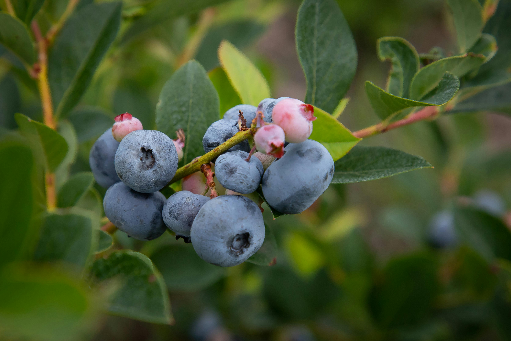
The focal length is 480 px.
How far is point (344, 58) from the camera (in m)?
0.120
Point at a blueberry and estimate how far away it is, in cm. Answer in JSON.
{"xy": [298, 177], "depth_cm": 8.8}
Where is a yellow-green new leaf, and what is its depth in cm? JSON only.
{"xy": [243, 74], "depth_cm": 12.8}
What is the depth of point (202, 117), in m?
0.113
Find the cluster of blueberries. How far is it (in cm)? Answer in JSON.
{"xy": [234, 173], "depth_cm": 9.0}
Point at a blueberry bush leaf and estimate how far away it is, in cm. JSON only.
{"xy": [188, 107], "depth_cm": 11.4}
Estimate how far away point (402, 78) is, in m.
0.120
